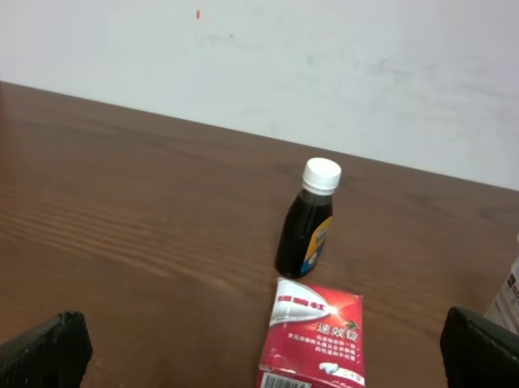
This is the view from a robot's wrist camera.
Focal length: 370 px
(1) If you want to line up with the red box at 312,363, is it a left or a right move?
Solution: right
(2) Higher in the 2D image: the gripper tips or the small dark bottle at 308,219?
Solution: the small dark bottle at 308,219
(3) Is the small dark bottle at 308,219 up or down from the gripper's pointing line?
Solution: down
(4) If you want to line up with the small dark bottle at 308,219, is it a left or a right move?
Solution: right
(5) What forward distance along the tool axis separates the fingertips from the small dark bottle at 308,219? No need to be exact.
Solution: 21 cm
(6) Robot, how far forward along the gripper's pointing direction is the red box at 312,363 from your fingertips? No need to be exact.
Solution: 10 cm
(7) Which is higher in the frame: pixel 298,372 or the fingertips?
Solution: the fingertips
